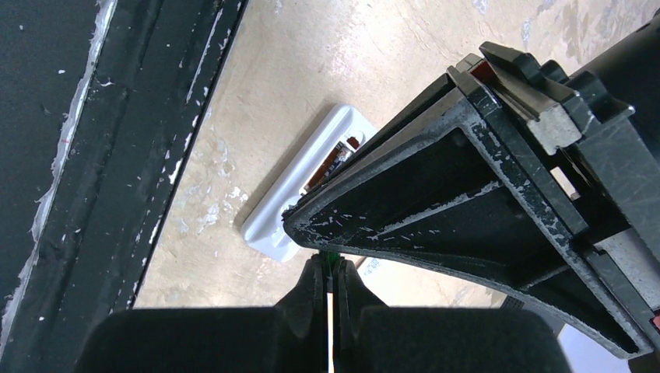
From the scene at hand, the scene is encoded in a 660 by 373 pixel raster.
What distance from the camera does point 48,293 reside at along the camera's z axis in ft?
0.703

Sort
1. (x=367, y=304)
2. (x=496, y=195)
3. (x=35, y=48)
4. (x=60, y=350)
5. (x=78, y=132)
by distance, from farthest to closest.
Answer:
(x=60, y=350) → (x=78, y=132) → (x=35, y=48) → (x=496, y=195) → (x=367, y=304)

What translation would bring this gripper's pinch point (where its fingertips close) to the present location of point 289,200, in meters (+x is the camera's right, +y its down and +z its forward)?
(-0.033, -0.019, 0.105)

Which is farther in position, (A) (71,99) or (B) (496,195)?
(A) (71,99)

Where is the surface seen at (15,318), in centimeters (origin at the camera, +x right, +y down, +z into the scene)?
(-20.0, 7.9, 20.9)

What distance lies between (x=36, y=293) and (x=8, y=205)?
61mm

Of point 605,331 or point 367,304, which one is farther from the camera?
point 605,331

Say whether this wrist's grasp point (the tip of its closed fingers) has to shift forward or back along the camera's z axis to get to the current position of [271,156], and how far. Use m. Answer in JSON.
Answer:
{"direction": "forward", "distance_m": 0.108}

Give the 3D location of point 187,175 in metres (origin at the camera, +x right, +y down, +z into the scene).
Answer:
(-0.103, -0.011, 0.234)

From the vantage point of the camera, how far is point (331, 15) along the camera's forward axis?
9.55 inches

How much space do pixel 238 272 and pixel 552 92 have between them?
256 mm

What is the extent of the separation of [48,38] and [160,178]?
0.305 feet

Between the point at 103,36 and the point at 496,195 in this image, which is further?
the point at 103,36

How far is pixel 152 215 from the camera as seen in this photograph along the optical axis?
0.229 metres

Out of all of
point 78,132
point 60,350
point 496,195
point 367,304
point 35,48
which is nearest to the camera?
point 367,304

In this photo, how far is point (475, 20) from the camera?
0.987 ft

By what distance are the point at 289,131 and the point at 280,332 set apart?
0.232 metres

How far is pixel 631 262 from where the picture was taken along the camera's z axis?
0.088 metres

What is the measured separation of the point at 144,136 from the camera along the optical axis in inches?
8.31

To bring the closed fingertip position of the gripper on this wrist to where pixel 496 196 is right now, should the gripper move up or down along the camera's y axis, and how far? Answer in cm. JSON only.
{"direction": "up", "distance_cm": 2.4}

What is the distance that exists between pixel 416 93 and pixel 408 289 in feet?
0.699

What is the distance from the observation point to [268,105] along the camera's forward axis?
0.798 ft

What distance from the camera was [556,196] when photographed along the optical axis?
8.7cm

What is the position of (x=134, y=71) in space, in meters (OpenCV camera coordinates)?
(-0.119, -0.070, 0.197)

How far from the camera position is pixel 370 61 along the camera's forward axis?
0.268m

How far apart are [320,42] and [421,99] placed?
5.97 inches

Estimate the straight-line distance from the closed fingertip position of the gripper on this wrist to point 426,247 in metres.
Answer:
0.044
